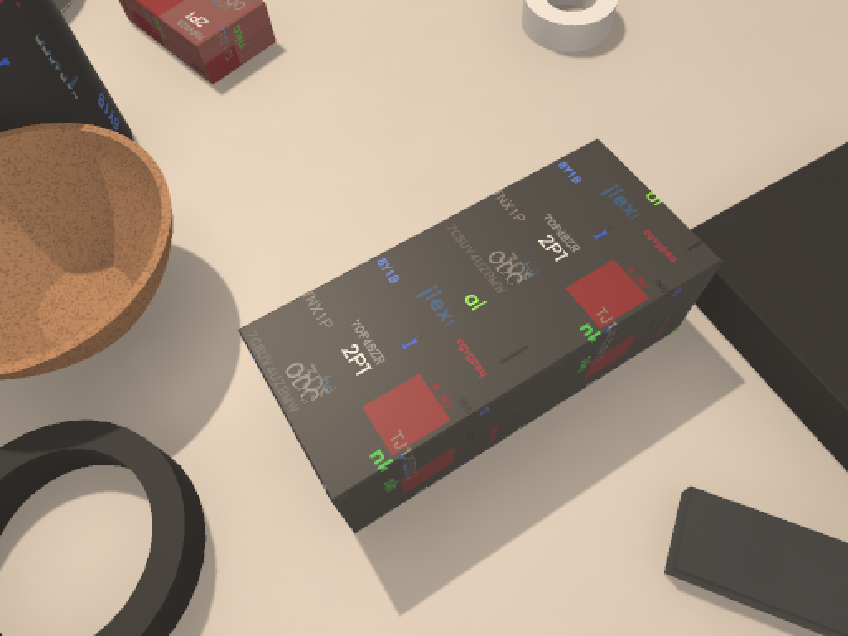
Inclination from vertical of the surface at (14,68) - 0°
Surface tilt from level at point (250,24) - 89°
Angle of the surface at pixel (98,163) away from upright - 26°
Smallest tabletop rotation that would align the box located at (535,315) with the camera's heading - 62°
